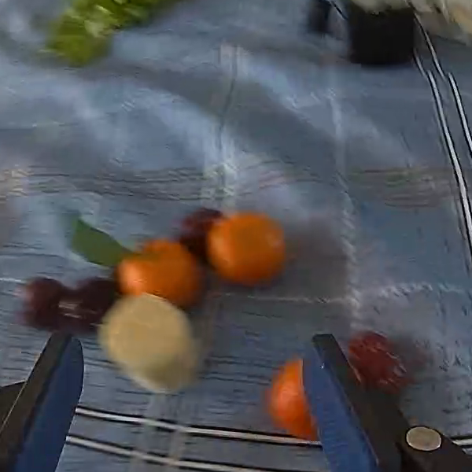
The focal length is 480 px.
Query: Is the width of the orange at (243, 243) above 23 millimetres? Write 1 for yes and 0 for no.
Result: 1
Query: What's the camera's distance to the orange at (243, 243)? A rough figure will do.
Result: Roughly 223 millimetres.
